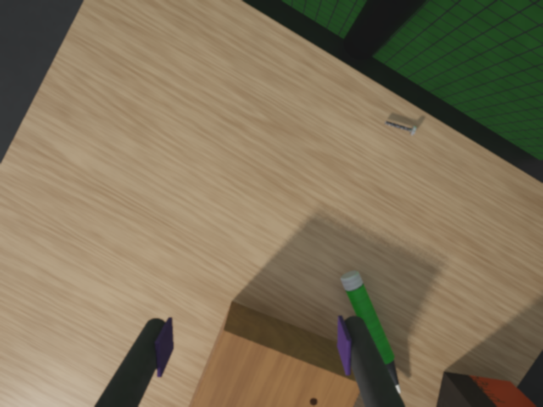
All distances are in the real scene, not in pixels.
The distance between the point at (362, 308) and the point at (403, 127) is 14 cm.
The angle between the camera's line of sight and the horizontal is 84 degrees.
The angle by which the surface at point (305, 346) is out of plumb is 0 degrees.
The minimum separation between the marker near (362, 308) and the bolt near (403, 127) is 11 cm.
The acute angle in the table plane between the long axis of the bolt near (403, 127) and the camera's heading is 76 degrees.
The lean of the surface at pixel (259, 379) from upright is 90 degrees.
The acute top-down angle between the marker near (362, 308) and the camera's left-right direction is 66 degrees.
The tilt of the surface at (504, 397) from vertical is 0 degrees.
